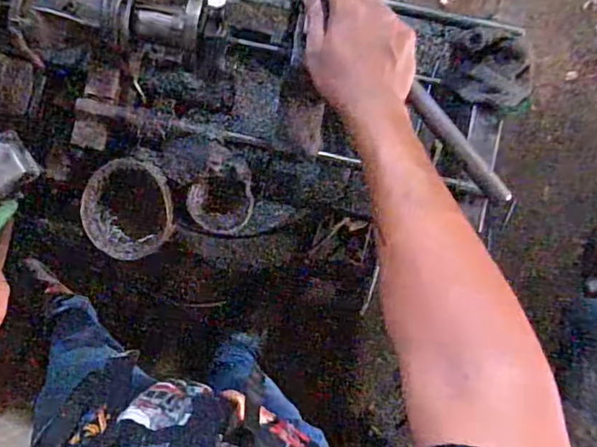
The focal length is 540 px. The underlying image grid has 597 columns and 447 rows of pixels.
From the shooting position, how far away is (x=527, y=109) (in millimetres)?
1482

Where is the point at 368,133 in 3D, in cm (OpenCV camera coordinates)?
(5.2, -6.9, 42.3)

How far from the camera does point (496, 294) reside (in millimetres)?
341

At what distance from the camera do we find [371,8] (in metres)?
0.462

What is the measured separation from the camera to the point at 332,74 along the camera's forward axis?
456 mm

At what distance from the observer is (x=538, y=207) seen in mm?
1494

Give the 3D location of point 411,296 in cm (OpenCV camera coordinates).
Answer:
(7.0, 4.8, 35.3)

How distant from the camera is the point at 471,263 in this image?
0.354 metres

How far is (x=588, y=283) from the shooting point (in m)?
1.417

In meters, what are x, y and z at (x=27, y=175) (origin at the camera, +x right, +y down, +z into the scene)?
(-0.361, -0.063, 0.678)

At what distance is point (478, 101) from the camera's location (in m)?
0.703

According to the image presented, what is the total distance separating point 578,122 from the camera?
1.547 meters
